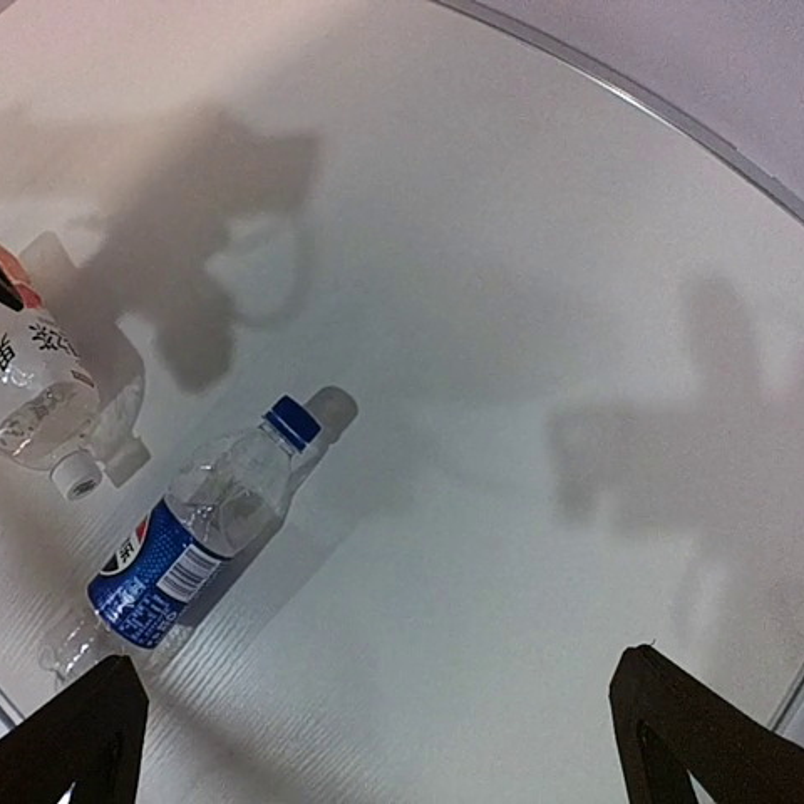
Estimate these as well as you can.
Tell me which way, left or right, the TCP should go for the blue cap @ (288, 417).
Left

Measure the sideways offset of the bottle @ (17, 376) from the jaws. Round it.
22 cm left

Is the white cap @ (76, 476) beyond where the jaws end up after a 10 cm advance along their pointing direction?
Yes

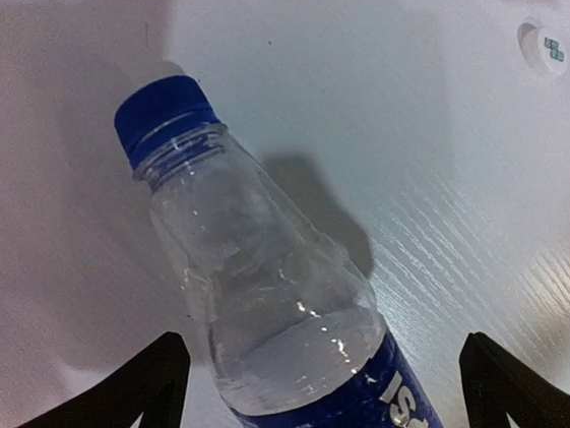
Tell me which way, left or right, the TCP should go for the blue cap @ (173, 105).
Left

Is the blue cap @ (173, 105) beyond where the jaws end up after a 5.2 cm advance along their pointing direction?
No

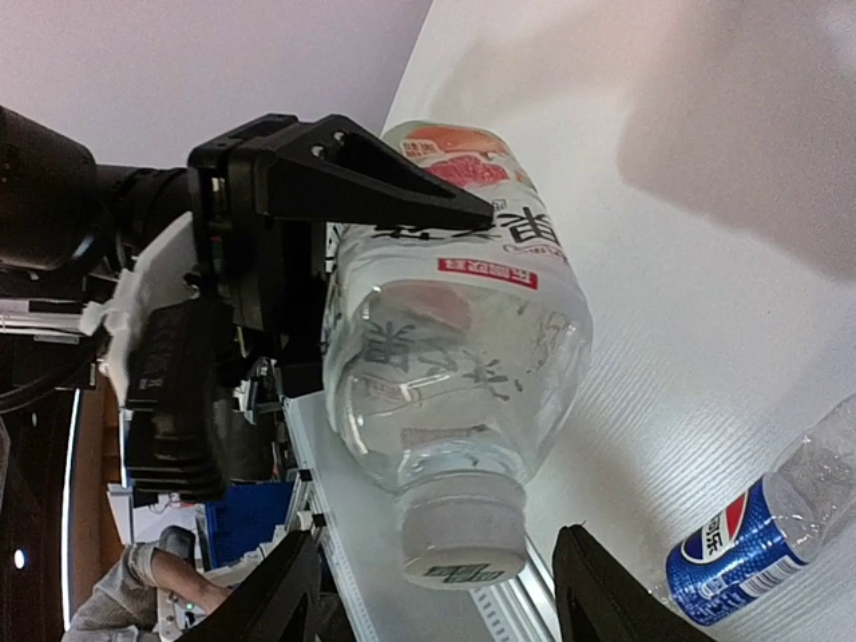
Is the bottle @ (459, 331) beyond where the jaws end up after a 2.4 cm advance along their pointing direction?
Yes

